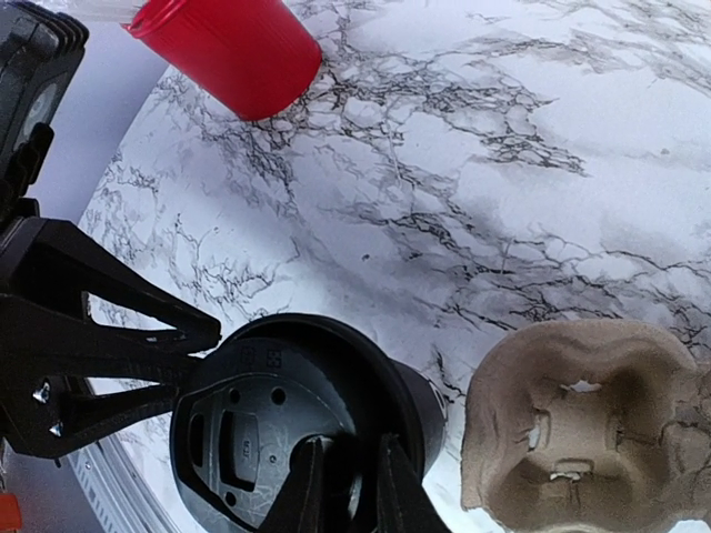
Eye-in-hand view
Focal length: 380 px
1. Need the farther of the spot at pixel 594,429 and the spot at pixel 239,102 from the camera. Answer in JSON.
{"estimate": "spot at pixel 239,102"}
2. Please report the distance between the lens and the spot at pixel 193,483. [mm] Answer in JSON.
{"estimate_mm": 106}
3. Based on this photo, what's the distance between the spot at pixel 669,355 and the spot at pixel 239,102? [mm] Answer in JSON.
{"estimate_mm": 343}
4. From where this photo was taken, how far away is the spot at pixel 358,56? [mm] Answer in JSON.
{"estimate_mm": 295}
5. What's the range from the camera to the spot at pixel 669,355? [mm] Answer in JSON.
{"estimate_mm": 112}
6. So how far away from us is the spot at pixel 110,168 in this picture? [mm] Answer in JSON.
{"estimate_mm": 469}
7. How far apart, point to point, are the spot at pixel 594,429 and the spot at pixel 110,168? [mm] Answer in JSON.
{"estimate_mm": 602}
8. Does the spot at pixel 54,201 lie beyond 300 mm of the camera? Answer in JSON.
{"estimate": true}
